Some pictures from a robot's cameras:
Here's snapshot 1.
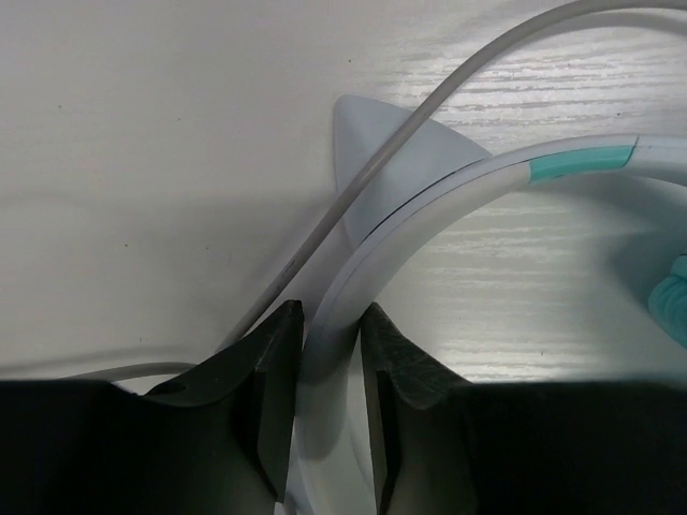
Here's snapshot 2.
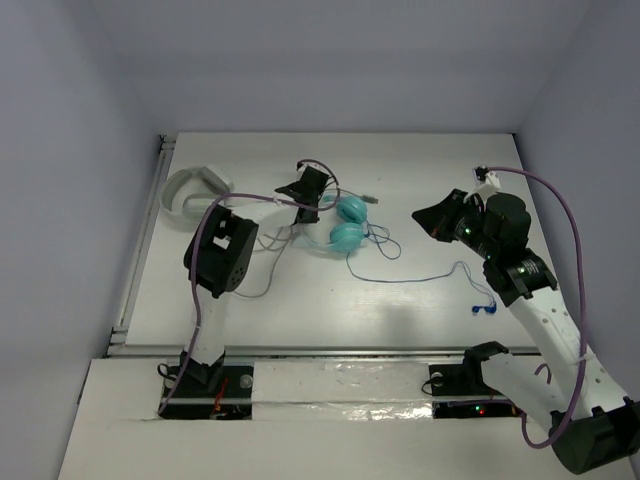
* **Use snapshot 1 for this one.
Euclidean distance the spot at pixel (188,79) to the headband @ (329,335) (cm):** 9.5
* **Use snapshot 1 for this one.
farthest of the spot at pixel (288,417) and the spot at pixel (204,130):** spot at pixel (204,130)
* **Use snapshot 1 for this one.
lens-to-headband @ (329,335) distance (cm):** 12.9
